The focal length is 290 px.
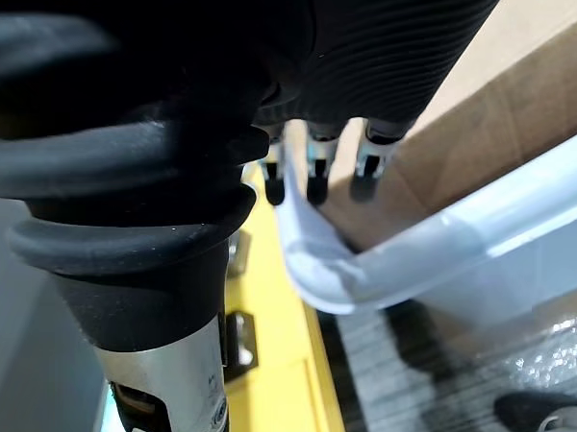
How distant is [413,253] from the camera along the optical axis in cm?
15.4

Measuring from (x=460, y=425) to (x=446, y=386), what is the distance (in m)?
0.06

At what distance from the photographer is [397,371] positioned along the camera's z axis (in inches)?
21.58

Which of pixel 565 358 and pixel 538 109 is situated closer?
pixel 538 109

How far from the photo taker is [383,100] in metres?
0.08

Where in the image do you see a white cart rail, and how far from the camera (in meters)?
[412, 250], 0.155 meters

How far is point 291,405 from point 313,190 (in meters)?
0.50

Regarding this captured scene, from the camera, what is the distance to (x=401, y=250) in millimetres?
158

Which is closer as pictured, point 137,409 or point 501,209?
point 137,409

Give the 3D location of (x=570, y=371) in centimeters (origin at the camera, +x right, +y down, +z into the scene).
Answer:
(41.6, 22.9, 42.3)

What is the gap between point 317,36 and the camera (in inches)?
2.37

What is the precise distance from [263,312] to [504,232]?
1.832ft

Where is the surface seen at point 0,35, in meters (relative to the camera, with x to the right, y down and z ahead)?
(-0.038, -0.024, 0.037)

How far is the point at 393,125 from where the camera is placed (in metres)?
0.10

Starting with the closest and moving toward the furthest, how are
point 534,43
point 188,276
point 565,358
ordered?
1. point 188,276
2. point 534,43
3. point 565,358

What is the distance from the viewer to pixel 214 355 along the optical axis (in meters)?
0.07

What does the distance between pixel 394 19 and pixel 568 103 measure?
0.540 ft

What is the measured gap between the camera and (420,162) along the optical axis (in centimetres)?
17.4
